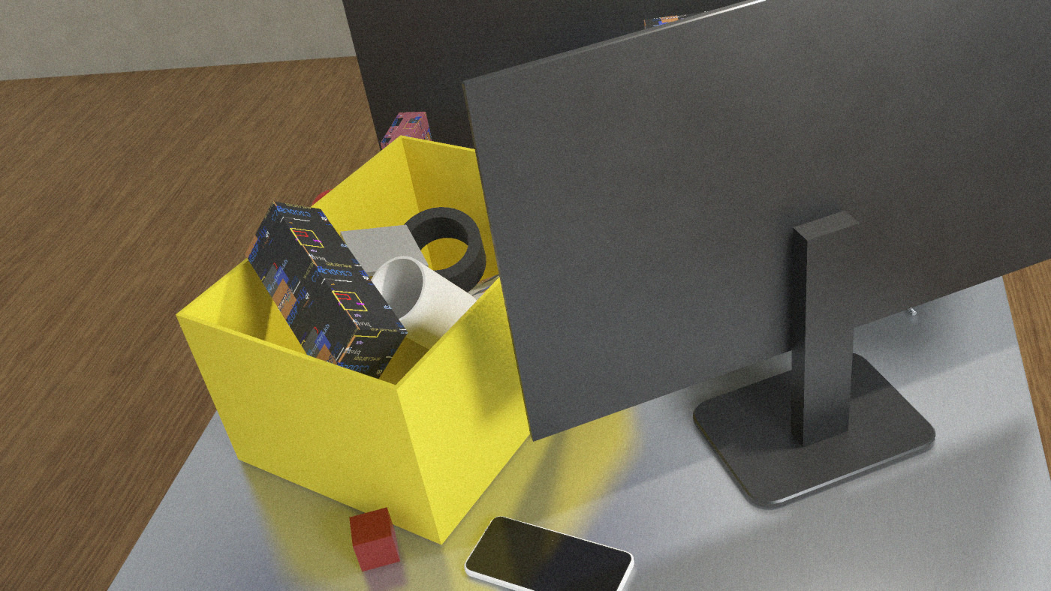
Q1. Looking at this photo, what's the depth of the mug at <431, 304>? No need to be exact.
A1. about 111 cm

Q2. Give me the range from the camera to the tile at <381, 246>. No need to be exact.
A2. about 126 cm

Q3. From the camera, how far is the spot at <1050, 202>? No need to be exact.
A3. about 110 cm

Q4. What's the distance from my viewpoint to the phone at <545, 559>? No need to be exact.
A4. about 107 cm

